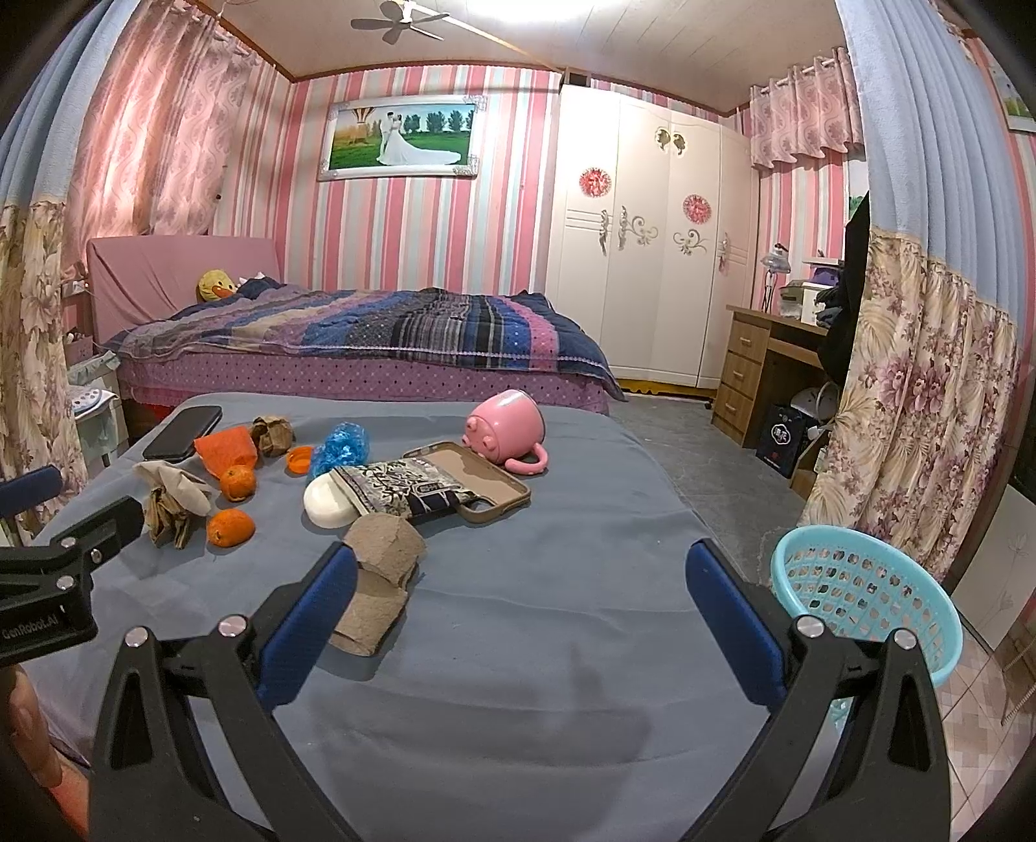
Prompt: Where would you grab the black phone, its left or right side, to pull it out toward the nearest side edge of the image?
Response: Left

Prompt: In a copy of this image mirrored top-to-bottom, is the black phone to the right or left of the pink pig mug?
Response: Left

